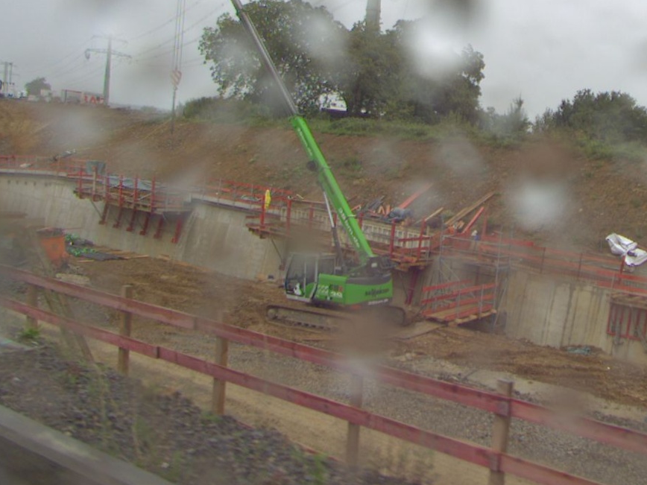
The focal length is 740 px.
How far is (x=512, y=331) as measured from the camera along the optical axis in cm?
3233

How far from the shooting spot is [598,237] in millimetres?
33710

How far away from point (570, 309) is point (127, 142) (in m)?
51.9

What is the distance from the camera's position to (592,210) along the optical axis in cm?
3607

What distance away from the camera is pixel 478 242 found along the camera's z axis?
36288 millimetres

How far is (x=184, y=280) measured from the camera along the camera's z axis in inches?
1430

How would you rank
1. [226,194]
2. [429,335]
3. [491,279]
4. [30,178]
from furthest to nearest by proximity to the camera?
1. [30,178]
2. [226,194]
3. [491,279]
4. [429,335]

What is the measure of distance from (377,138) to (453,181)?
11176mm

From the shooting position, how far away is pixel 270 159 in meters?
56.0

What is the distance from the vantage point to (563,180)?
3954 cm

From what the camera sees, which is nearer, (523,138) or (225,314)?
(225,314)

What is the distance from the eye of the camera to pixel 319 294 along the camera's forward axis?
28.3m

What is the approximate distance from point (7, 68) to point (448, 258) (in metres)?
26.8

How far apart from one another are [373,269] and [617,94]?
48.5 meters

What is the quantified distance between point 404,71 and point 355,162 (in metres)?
25.5

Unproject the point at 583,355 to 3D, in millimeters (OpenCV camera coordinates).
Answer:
(8989, 3838, 24711)

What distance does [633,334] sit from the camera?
28518mm

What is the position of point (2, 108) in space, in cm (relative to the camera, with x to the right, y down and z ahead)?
(-324, -135, 829)

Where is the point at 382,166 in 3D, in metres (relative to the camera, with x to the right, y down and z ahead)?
(3.96, -4.84, 48.80)

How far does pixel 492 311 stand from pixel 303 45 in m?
54.9

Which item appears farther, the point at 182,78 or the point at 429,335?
the point at 182,78

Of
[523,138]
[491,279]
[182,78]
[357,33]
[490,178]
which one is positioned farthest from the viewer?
[357,33]
